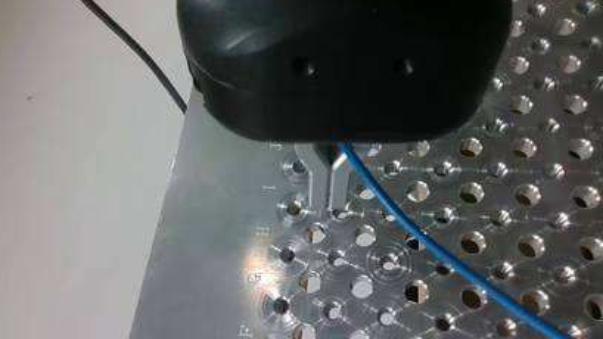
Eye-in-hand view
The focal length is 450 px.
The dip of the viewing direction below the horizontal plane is 63°.
